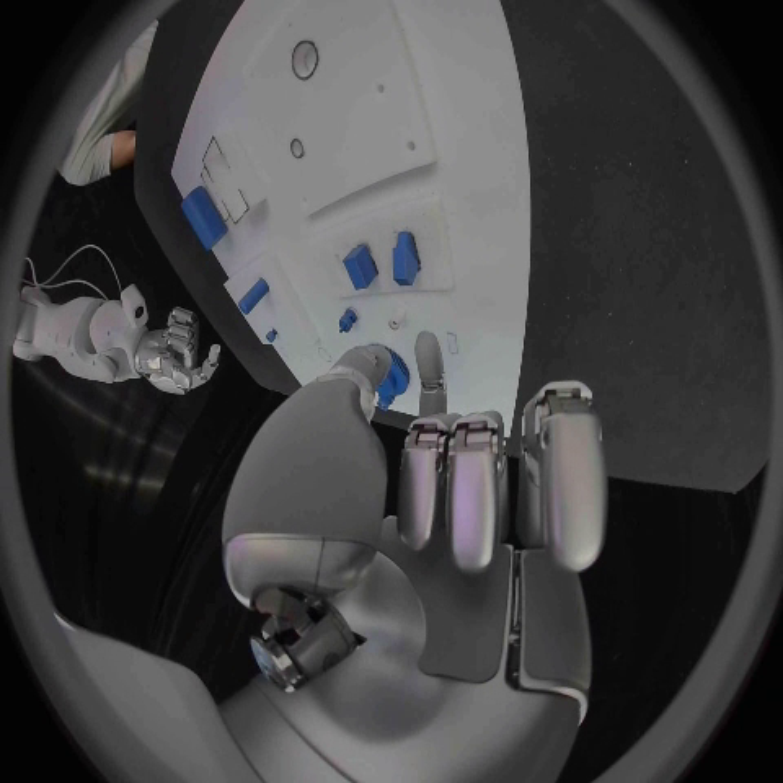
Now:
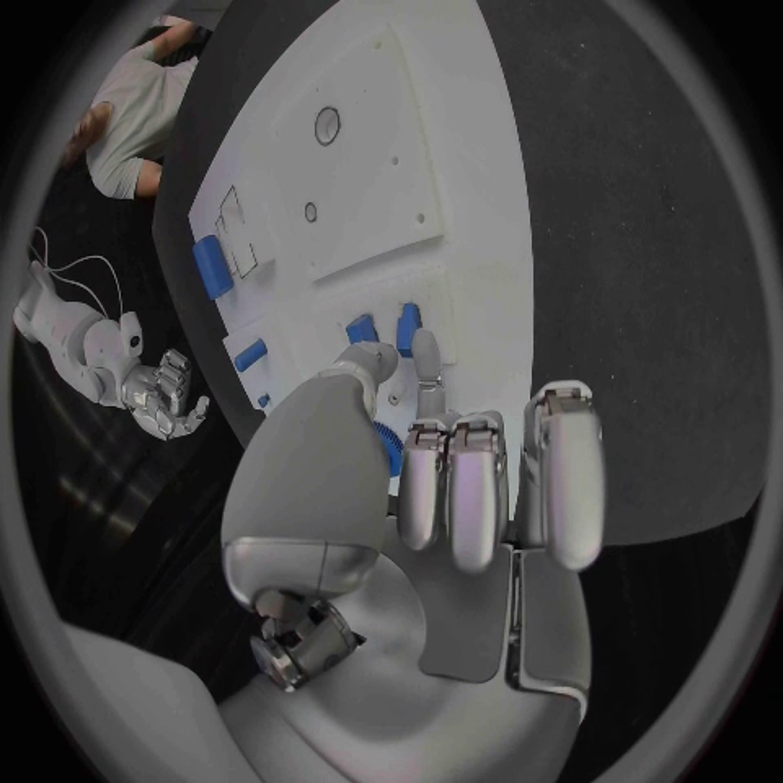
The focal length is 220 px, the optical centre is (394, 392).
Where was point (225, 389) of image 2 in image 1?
[233, 331]
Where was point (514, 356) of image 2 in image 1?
[511, 283]
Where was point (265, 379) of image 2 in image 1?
[270, 315]
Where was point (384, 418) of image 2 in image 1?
[386, 341]
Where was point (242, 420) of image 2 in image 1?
[252, 357]
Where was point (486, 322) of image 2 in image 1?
[483, 248]
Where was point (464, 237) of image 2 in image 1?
[457, 163]
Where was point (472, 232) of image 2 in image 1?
[466, 158]
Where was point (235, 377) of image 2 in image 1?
[242, 319]
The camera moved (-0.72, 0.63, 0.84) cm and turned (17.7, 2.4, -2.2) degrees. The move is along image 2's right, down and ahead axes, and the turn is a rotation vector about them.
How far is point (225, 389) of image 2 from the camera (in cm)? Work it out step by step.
In image 1: (233, 331)
Lens distortion: too large to triangulate
Depth by eye: about 34.6 cm
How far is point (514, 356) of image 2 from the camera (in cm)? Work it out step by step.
In image 1: (511, 283)
Lens distortion: too large to triangulate
Depth by eye: about 13.6 cm
